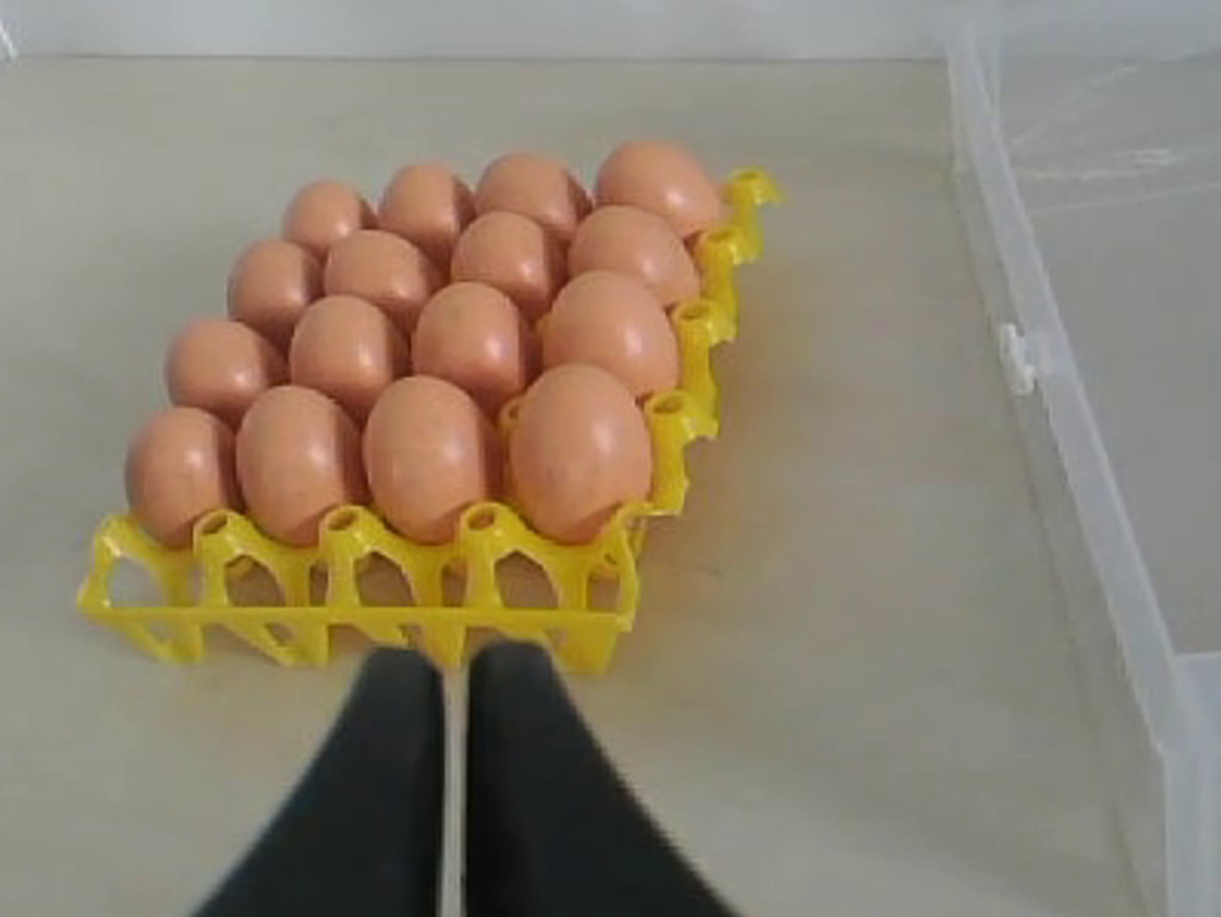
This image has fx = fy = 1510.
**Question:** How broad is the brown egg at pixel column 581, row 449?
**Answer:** 4.3 cm.

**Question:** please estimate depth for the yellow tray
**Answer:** 49.6 cm.

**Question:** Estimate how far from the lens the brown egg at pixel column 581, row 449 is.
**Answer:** 45.0 cm.

